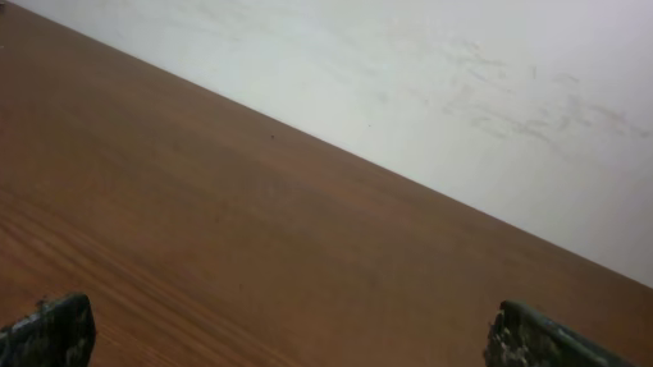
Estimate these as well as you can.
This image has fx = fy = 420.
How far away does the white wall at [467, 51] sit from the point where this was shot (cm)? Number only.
54.5
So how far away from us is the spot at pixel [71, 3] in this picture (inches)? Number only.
26.6
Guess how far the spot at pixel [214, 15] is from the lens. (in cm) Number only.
61.8
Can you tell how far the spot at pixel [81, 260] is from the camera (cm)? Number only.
30.1
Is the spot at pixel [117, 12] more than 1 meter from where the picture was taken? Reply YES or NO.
NO
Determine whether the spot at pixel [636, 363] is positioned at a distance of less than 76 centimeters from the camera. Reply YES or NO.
YES
